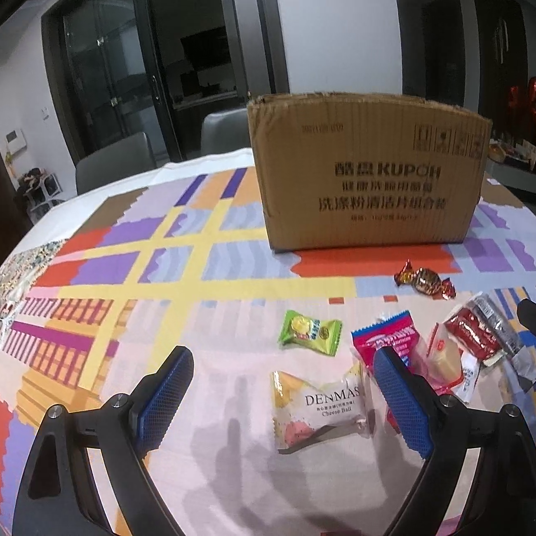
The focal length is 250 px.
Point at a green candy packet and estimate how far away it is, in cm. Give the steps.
Location: (311, 332)
Opposite edges: (281, 325), (339, 339)
Span in pixels = √((339 − 281)² + (339 − 325)²) = 60 px
Physical span ≈ 4.7 cm
Depth = focal length × physical span ÷ span in pixels = 250 × 4.7 ÷ 60 = 19.6 cm
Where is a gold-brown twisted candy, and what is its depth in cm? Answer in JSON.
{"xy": [424, 280], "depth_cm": 20.5}
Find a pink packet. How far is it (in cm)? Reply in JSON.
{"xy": [385, 336], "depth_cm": 16.0}
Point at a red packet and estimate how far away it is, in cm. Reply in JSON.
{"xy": [472, 334], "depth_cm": 16.0}
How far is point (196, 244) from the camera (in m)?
0.306
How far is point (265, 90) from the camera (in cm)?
111.8
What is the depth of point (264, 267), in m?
0.260
